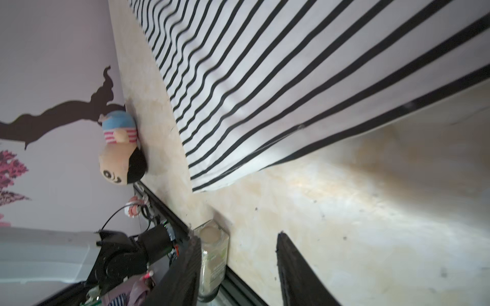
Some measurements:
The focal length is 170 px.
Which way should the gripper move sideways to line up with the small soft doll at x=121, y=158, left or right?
left
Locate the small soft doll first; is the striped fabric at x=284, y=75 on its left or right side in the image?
right
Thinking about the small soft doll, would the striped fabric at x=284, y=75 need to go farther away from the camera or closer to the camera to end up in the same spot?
farther
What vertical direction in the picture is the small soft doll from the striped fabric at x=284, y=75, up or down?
down
